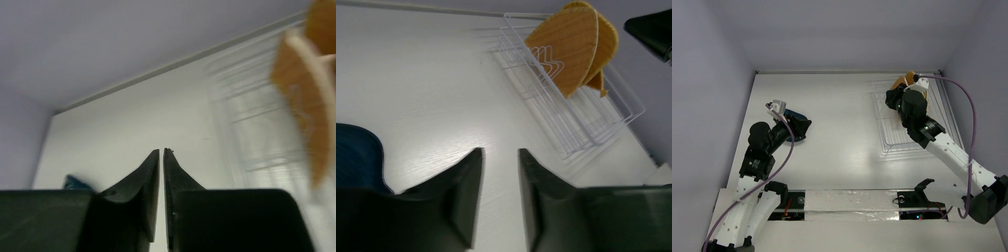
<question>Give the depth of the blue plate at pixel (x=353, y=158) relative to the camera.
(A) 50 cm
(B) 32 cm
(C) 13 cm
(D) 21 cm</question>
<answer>B</answer>
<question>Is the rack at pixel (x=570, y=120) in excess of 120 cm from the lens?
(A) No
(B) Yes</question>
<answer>A</answer>
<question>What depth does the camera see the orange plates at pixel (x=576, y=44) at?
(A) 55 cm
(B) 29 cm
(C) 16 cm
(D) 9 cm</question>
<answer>A</answer>
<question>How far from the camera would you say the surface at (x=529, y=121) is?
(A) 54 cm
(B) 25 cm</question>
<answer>A</answer>
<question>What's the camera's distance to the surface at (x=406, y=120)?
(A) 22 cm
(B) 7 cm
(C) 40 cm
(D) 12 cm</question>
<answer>C</answer>
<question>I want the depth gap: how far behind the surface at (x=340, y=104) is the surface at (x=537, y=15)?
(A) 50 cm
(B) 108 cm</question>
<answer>A</answer>
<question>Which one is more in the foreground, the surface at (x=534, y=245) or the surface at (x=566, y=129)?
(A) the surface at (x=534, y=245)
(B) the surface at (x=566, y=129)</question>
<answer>A</answer>
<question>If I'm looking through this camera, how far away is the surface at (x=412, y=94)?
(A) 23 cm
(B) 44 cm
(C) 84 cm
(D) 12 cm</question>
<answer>B</answer>
